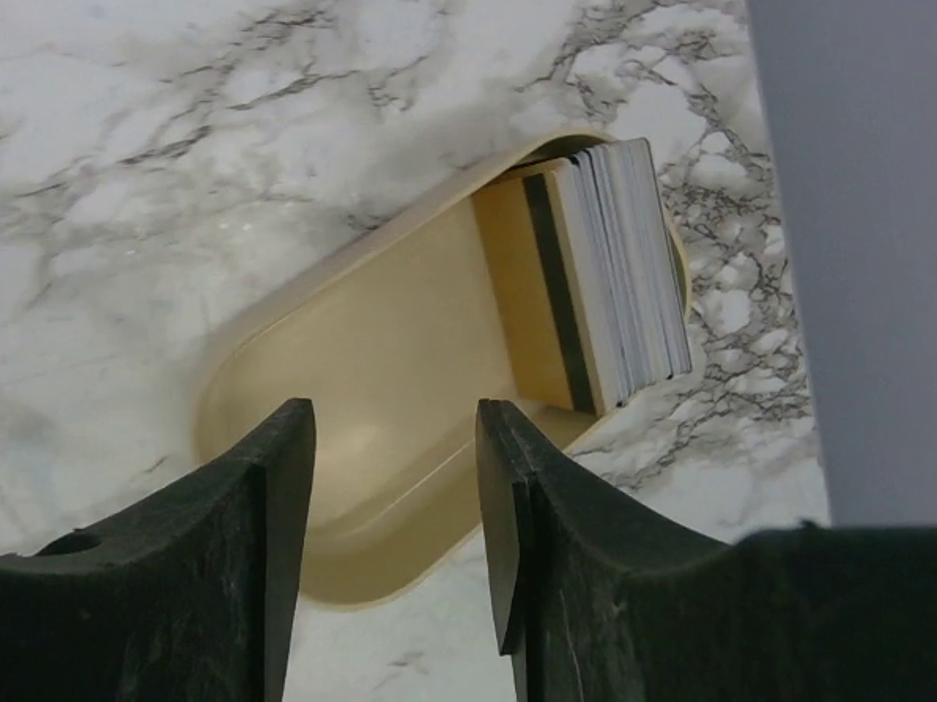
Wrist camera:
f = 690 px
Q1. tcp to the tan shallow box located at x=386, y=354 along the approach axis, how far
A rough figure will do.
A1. 3 in

